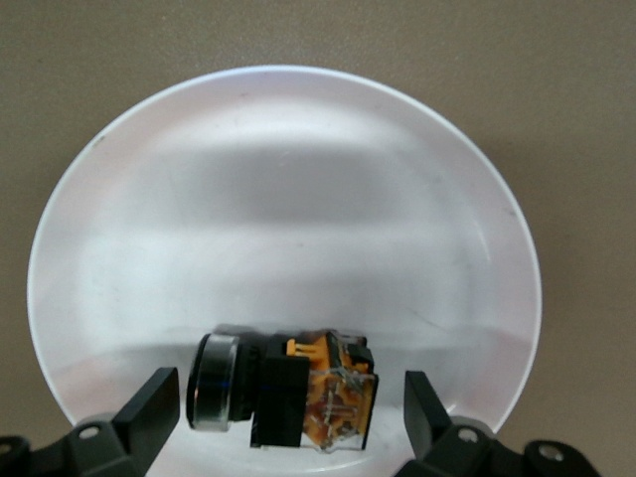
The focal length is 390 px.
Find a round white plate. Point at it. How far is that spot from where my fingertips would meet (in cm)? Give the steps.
Where the fingertips would meet: pixel (295, 380), depth ≈ 16.4 cm
Round white plate: pixel (265, 198), depth ≈ 14.4 cm
Forward = object depth − fingertip depth = 14.4 − 16.4 = -2.0 cm
Right of the fingertips ≈ -1.0 cm
Down from the fingertips ≈ -7.5 cm
Straight-line distance = √(forward² + right² + down²) = √((-2.0)² + (-1.0)² + (-7.5)²) = 7.8 cm
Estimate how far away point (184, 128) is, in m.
0.132
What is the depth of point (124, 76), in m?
0.133
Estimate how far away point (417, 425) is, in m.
0.130
